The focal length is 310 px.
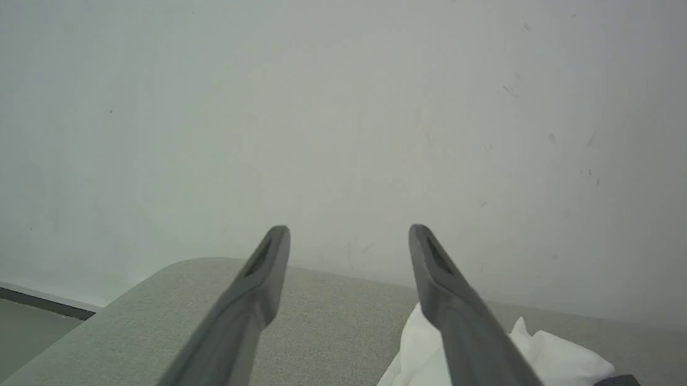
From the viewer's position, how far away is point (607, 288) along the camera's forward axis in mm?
542

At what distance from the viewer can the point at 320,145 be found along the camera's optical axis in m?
0.572

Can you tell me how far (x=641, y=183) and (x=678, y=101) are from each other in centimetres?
14.1

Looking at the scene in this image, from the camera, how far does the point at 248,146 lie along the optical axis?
1.967 ft

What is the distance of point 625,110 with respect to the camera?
45.0cm

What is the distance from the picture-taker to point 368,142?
552 mm

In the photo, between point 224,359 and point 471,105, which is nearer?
point 224,359

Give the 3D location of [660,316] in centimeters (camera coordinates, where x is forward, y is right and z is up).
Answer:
(53.6, 62.0, -24.4)

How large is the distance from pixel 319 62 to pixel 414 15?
0.567 ft

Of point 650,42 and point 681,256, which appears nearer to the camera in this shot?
point 650,42

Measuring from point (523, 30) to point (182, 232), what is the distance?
76.1 cm

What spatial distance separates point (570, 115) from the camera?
47.0 centimetres

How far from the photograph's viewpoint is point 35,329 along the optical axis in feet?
2.714

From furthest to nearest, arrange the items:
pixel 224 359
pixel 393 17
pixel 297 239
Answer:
pixel 297 239, pixel 393 17, pixel 224 359

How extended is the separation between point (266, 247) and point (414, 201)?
49.7 centimetres

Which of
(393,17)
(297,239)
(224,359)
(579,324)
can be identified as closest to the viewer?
(224,359)

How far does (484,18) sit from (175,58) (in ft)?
1.793

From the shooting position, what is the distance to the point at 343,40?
50.8 centimetres

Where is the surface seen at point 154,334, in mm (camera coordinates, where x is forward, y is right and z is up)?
(342, -208, -157)

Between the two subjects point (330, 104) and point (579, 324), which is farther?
point (330, 104)

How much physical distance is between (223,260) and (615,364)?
58.3 centimetres

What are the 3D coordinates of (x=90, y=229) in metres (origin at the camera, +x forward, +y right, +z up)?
(0.743, -0.605, -0.087)

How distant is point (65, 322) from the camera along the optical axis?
85.6 centimetres
